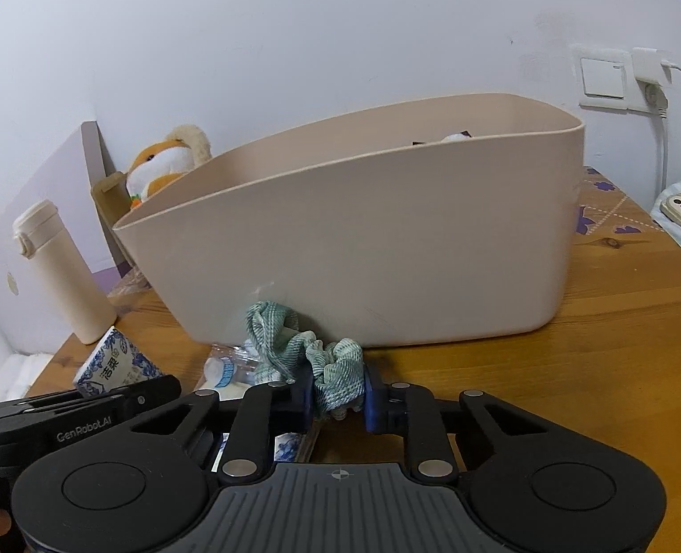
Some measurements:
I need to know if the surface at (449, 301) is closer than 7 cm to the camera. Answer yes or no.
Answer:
no
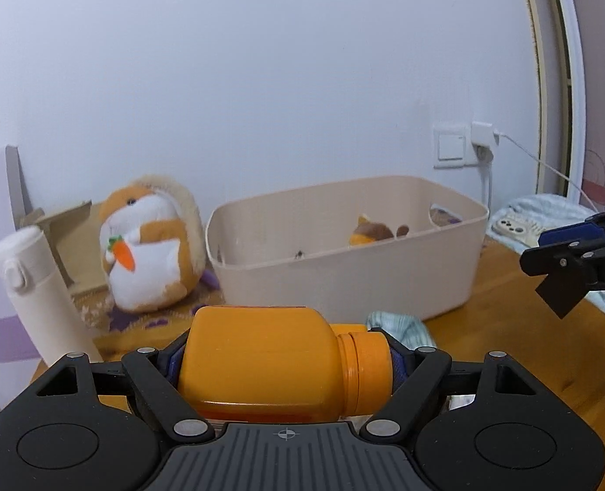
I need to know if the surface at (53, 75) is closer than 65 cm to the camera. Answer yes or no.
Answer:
yes
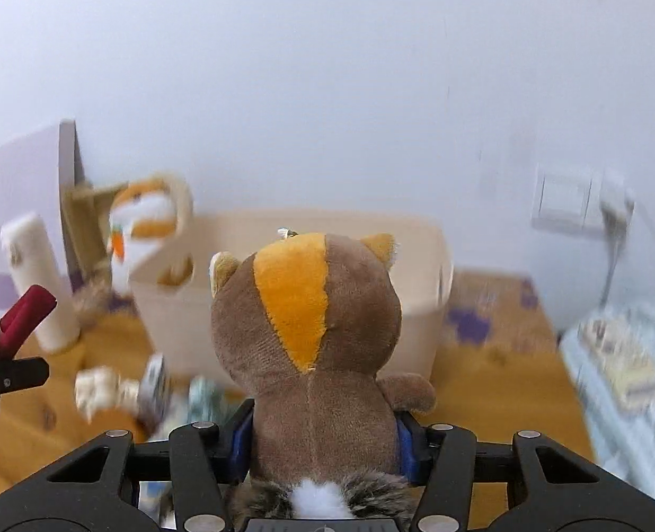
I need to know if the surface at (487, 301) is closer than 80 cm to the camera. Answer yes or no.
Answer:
yes
